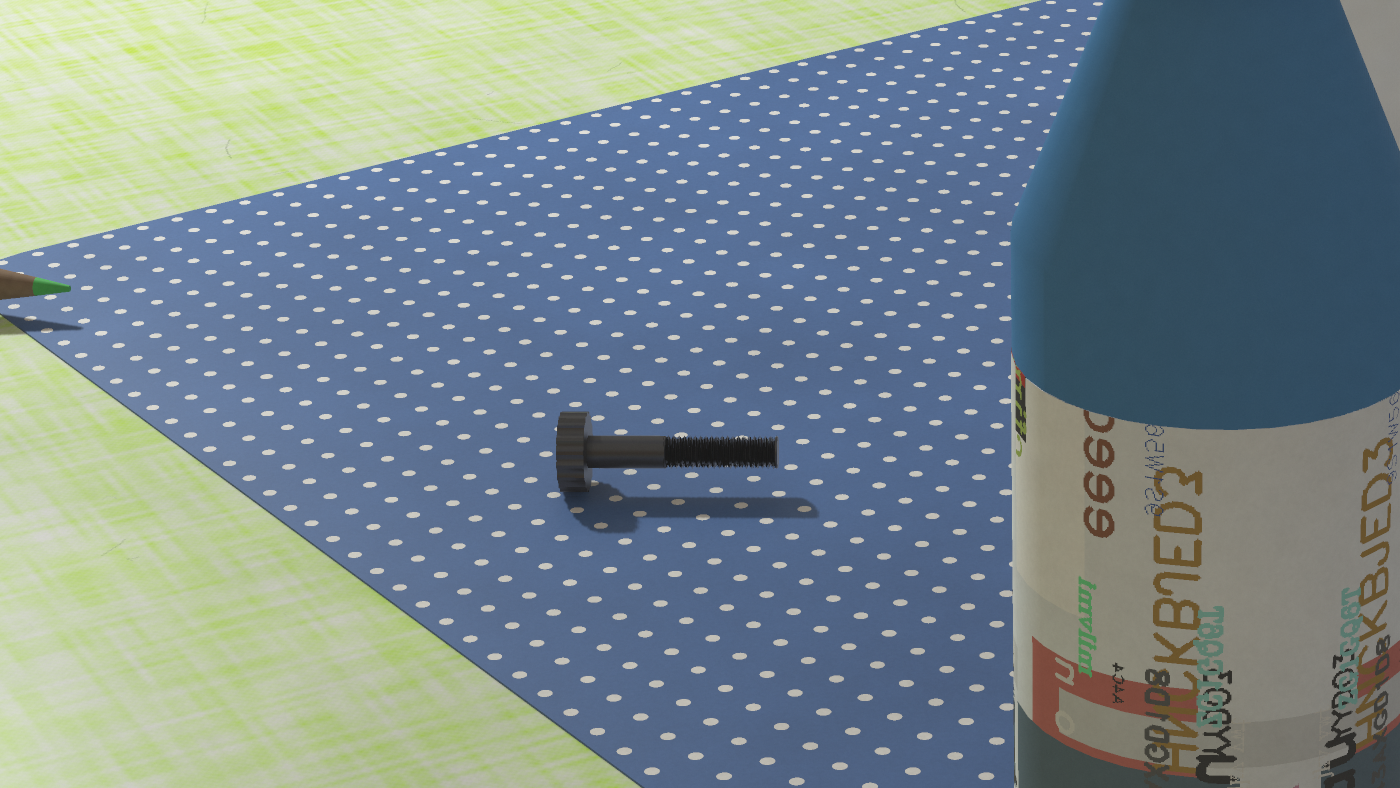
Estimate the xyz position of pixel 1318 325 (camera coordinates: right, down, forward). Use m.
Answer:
(0.074, -0.008, 0.476)

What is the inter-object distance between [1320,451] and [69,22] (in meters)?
0.55

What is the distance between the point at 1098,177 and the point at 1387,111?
0.17m

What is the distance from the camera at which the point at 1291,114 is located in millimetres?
474

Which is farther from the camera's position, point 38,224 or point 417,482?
point 38,224

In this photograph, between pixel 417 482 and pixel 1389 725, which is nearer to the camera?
pixel 1389 725

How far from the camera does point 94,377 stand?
76.3 centimetres

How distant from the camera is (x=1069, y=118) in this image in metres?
0.49

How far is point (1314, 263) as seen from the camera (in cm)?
47.5

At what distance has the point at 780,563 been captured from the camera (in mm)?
676

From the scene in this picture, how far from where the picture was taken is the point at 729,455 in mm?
699

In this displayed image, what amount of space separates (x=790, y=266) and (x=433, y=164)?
103mm

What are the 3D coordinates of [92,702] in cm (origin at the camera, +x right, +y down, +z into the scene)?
(-9.8, 5.0, 64.0)

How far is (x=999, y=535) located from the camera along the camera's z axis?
68.3cm

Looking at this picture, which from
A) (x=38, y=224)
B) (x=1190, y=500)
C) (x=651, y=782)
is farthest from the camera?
(x=38, y=224)

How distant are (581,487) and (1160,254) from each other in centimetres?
24.0

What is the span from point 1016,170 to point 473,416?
0.16 m

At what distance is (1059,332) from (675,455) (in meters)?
0.22

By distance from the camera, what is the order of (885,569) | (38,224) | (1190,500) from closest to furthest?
(1190,500)
(885,569)
(38,224)

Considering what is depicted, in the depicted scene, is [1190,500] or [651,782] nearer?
[1190,500]

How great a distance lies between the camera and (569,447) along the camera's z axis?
2.289ft

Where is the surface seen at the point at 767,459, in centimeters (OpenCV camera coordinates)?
(1.2, 1.2, 69.9)

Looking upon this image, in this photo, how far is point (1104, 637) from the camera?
497 mm
